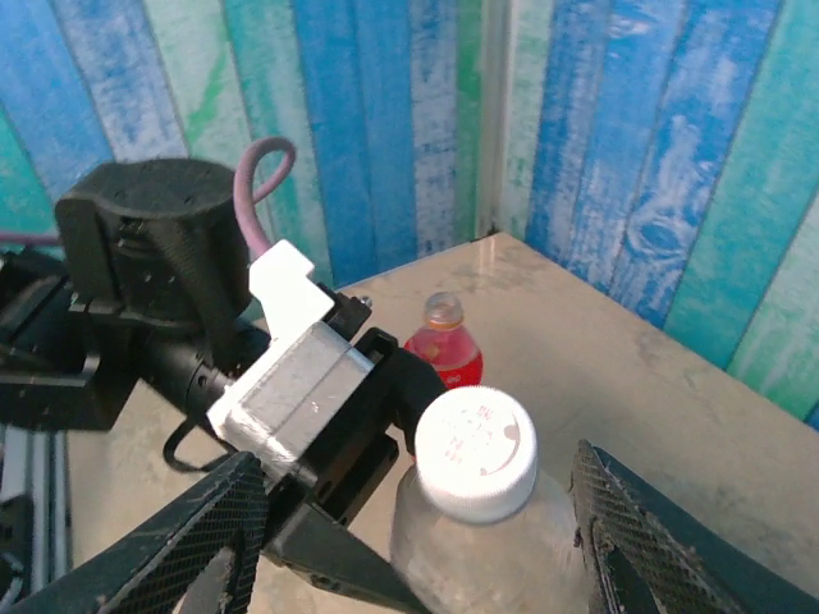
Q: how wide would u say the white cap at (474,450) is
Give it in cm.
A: 2.9cm
